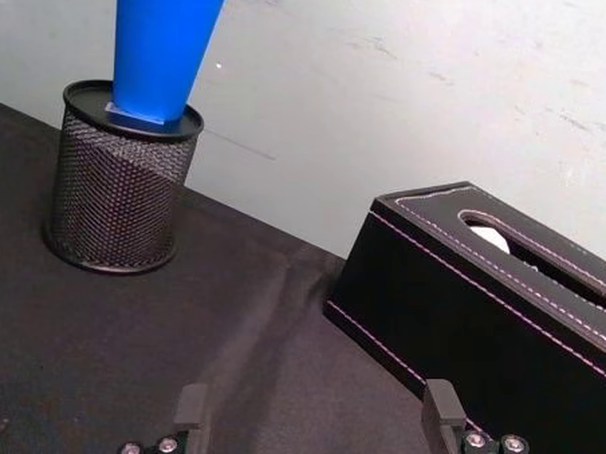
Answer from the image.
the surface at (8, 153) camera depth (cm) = 40.9
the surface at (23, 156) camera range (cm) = 41.3
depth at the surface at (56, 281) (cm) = 30.4
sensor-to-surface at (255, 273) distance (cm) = 38.2
